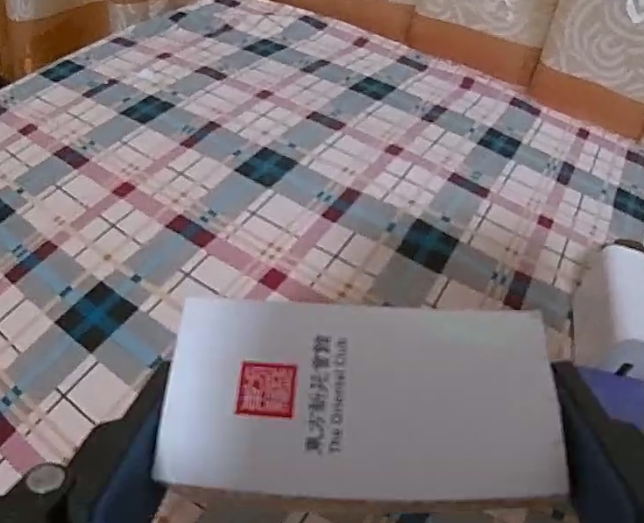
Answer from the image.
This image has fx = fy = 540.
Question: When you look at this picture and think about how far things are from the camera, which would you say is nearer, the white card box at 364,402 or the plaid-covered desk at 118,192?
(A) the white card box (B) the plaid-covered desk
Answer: A

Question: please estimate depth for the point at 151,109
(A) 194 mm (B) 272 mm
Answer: B

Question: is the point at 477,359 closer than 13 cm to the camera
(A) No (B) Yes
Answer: B

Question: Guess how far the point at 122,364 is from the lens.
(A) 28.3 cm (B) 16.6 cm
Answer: B

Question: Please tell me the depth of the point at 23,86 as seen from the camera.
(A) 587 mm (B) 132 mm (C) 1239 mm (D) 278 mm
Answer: D

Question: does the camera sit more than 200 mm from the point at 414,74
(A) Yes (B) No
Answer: A

